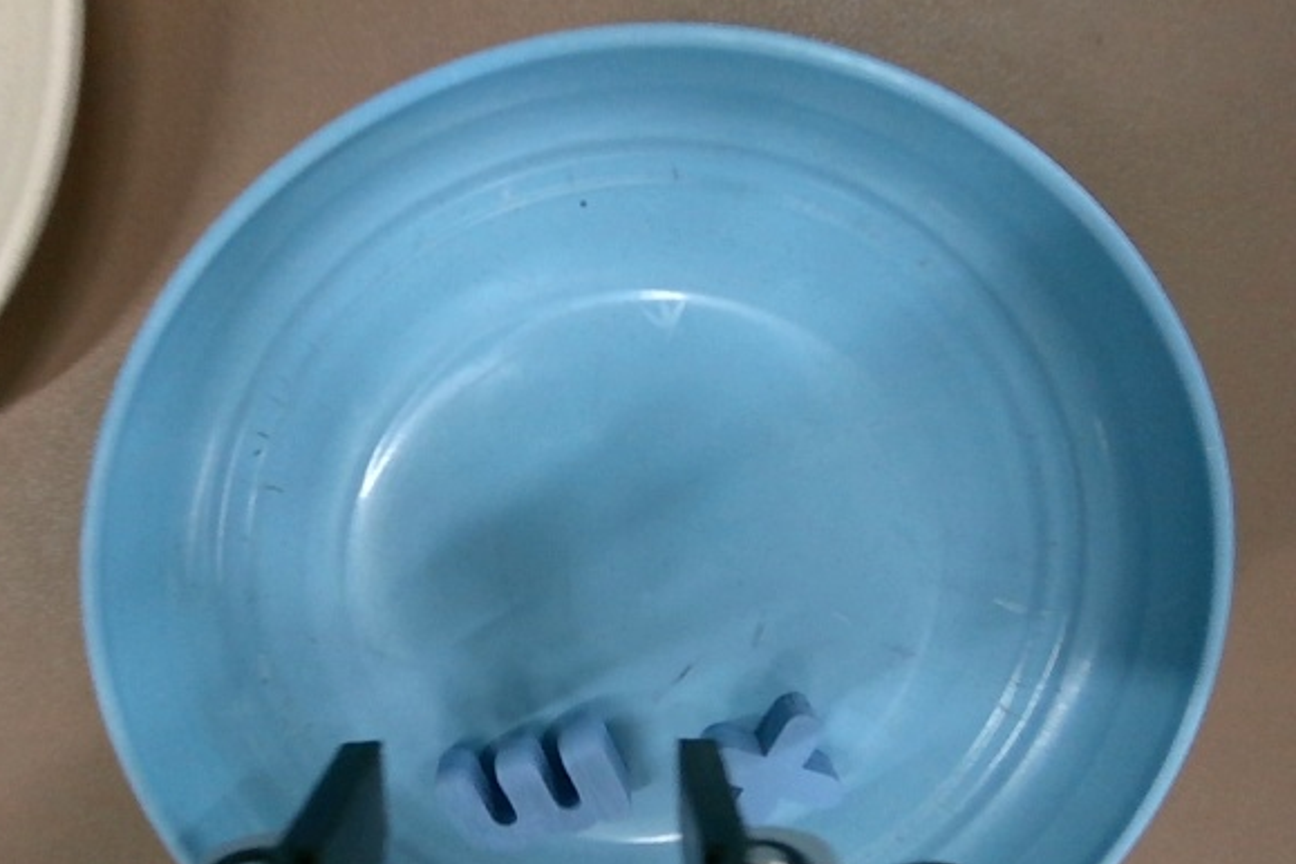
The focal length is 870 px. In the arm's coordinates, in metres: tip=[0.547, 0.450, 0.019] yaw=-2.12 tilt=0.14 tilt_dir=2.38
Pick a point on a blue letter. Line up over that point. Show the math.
Blue letter: pixel (547, 775)
Where the gripper would land: (531, 753)
Offset right in the picture: about 0.003 m
Offset up in the picture: about -0.005 m
Picture right, in the arm's axes = (cos(yaw), sin(yaw)) = (cos(-2.12), sin(-2.12)) = (-0.522, -0.853)
Picture up, in the arm's axes = (-sin(yaw), cos(yaw)) = (0.853, -0.522)
Move = offset right * picture right + offset up * picture up = 0.003 * (-0.522, -0.853) + (-0.005) * (0.853, -0.522) = (-0.006, 0.000) m
Target = tip + move = (0.547, 0.450) + (-0.006, 0.000) = (0.541, 0.450) m
Length of the move = sqrt((-0.006)^2 + 0.000^2) = 0.006 m
Already lined up (within 0.02 m)? 0.006 < 0.02, so yes
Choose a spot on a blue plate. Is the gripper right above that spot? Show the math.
Blue plate: pixel (648, 327)
Where the gripper would land: (531, 753)
Offset right in the picture: about 0.024 m
Offset up in the picture: about 0.084 m
Picture right, in the arm's axes = (cos(yaw), sin(yaw)) = (cos(-2.12), sin(-2.12)) = (-0.522, -0.853)
Picture up, in the arm's axes = (-sin(yaw), cos(yaw)) = (0.853, -0.522)
Move = offset right * picture right + offset up * picture up = 0.024 * (-0.522, -0.853) + 0.084 * (0.853, -0.522) = (0.059, -0.064) m
Target = tip + move = (0.547, 0.450) + (0.059, -0.064) = (0.606, 0.386) m
Length of the move = sqrt(0.059^2 + (-0.064)^2) = 0.087 m
Lined up (within 0.02 m)? 0.087 >= 0.02, so no
